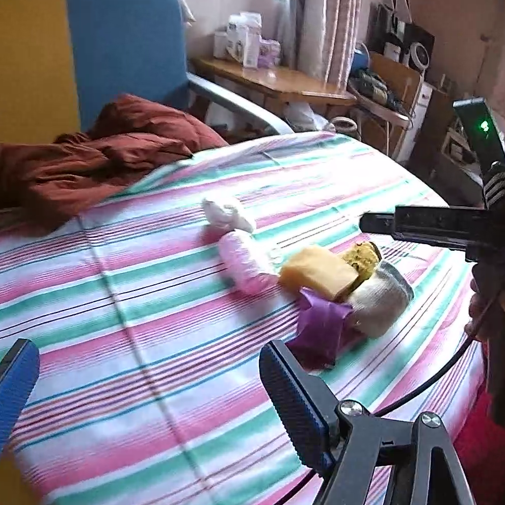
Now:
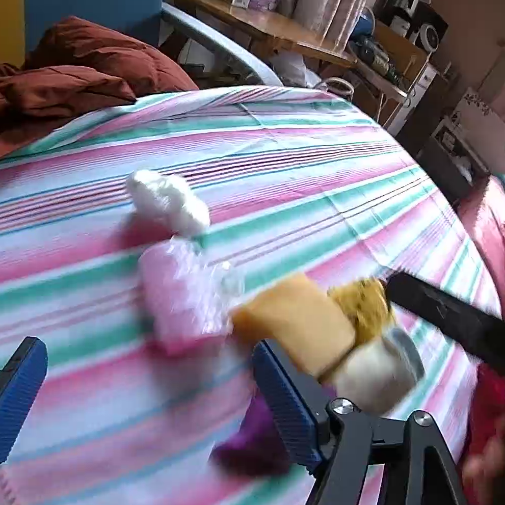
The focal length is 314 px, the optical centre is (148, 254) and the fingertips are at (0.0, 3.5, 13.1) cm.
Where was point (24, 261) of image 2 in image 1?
[144, 253]
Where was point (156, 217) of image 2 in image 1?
[222, 224]
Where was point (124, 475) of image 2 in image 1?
[228, 365]
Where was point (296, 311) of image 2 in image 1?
[317, 262]
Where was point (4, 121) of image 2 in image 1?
[108, 170]
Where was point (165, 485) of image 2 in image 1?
[255, 372]
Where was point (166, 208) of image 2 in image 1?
[229, 216]
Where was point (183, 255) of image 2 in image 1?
[245, 238]
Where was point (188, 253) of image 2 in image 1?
[247, 237]
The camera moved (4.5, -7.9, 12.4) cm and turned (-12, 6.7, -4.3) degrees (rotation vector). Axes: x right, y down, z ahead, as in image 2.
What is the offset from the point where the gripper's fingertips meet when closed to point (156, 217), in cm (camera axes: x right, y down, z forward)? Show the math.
Same point in image 1: (222, 224)
Lens distortion: small
With the camera's turn undone = (222, 224) rotated by (12, -6.7, 4.3) degrees = (191, 161)
Shift in y = 161 − 217 = -56 px
Pixels from centre = 161 − 254 = -93 px
Depth = (focal length × move down − pixels from centre × move ahead) / shift = (314 × (-7.9) − (-93) × 12.4) / (-56) = (-2480.6 − (-1153.2)) / (-56) = -1327.4 / (-56) = 23.7 cm
Right of the camera = (x − centre x) × depth / focal length = (156 − 148) × 23.7 / 314 = 0.6 cm
Down from the camera = (y − centre y) × depth / focal length = (217 − 254) × 23.7 / 314 = -2.8 cm
Offset = (right, down, depth) − fingertips = (0.6, -2.8, 23.7) − (0.0, 3.5, 13.1) = (0.6, -6.3, 10.6) cm
Between the fingers? no
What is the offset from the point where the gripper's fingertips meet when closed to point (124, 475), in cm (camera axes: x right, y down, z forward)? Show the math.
Same point in image 1: (228, 365)
Lens distortion: too large to triangulate
Estimated depth ≈ 14.4 cm
Right of the camera ≈ -1.3 cm
Down from the camera ≈ 12.3 cm
Offset = (right, down, depth) − fingertips = (-1.3, 12.3, 14.4) − (0.0, 3.5, 13.1) = (-1.3, 8.8, 1.3) cm
Between the fingers? no
